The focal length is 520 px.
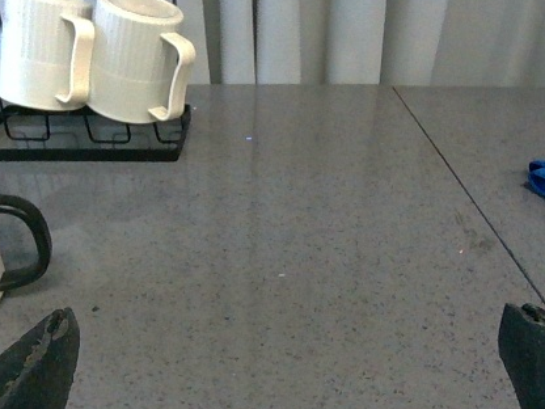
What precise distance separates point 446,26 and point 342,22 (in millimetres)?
143

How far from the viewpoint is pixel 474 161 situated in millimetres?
533

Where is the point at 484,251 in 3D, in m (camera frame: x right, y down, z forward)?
(0.156, 0.034, 0.399)

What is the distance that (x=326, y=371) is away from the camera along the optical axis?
0.960 ft

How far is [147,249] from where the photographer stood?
382 mm

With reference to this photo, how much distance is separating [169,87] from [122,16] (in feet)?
0.249

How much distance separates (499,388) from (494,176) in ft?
0.867

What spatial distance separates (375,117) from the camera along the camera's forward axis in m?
0.631

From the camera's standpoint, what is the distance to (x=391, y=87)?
2.400 ft

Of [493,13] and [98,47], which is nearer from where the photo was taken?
[98,47]

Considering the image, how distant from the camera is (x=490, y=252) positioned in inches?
15.67

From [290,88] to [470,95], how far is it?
0.786ft

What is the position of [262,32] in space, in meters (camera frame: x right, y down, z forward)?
(-0.014, -0.235, 0.711)

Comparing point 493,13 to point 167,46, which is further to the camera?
point 493,13

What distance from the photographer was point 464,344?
0.316m

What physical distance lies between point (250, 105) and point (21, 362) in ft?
1.970

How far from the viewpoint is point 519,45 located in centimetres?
75.5

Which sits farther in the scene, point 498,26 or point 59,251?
point 498,26

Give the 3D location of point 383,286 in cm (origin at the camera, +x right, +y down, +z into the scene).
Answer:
(7.4, 5.5, 35.8)

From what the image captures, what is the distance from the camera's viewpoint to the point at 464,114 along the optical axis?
645 mm

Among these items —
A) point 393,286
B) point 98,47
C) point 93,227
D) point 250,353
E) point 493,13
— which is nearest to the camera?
point 250,353

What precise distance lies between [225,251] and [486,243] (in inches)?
7.79

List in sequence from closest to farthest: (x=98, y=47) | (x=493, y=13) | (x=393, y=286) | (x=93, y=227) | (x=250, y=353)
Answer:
(x=250, y=353)
(x=393, y=286)
(x=93, y=227)
(x=98, y=47)
(x=493, y=13)
